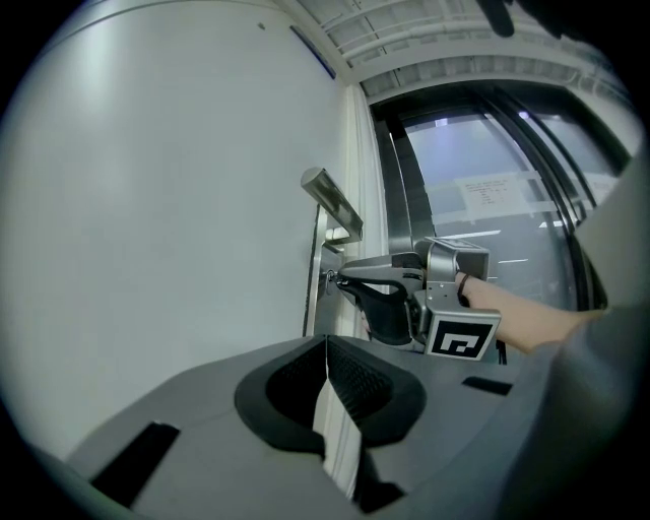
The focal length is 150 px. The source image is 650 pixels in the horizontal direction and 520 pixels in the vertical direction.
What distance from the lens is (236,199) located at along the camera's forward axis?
129mm

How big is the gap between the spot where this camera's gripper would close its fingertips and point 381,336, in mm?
74

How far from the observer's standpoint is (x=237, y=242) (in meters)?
0.129

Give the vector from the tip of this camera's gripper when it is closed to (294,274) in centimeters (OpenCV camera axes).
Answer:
(-4.8, -3.6, 7.7)

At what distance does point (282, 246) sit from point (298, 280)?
48mm

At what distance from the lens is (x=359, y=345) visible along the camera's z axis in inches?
3.46

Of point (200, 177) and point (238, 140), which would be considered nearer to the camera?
point (200, 177)

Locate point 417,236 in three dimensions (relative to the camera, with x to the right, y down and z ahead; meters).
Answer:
(0.402, -0.108, 0.610)

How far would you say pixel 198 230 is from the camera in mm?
101

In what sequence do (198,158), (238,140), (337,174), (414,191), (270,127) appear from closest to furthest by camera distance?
(198,158), (238,140), (270,127), (337,174), (414,191)

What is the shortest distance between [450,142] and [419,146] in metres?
0.193

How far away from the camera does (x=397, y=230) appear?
564mm

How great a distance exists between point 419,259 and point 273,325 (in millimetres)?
180

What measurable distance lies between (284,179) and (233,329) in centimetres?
18.4

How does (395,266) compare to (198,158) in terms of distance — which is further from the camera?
(395,266)

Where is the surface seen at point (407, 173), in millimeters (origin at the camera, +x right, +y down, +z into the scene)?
(448, -482, 719)

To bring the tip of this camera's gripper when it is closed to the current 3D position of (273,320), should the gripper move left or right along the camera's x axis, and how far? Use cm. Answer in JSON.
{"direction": "left", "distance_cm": 6.5}

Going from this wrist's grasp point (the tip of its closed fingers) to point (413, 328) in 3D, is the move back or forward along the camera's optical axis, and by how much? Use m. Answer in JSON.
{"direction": "forward", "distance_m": 0.021}

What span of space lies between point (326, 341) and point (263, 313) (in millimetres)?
79

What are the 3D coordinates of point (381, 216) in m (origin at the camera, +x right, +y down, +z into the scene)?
(0.140, -0.111, 0.369)

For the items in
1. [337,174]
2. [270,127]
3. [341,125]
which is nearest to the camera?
[270,127]

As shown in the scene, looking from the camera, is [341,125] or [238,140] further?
[341,125]

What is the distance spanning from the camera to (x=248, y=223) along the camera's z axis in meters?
0.140

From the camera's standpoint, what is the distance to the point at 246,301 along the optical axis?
0.132 m

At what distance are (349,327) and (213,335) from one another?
0.200 metres

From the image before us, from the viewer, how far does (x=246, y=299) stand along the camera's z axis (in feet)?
0.433

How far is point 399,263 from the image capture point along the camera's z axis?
16.7 cm
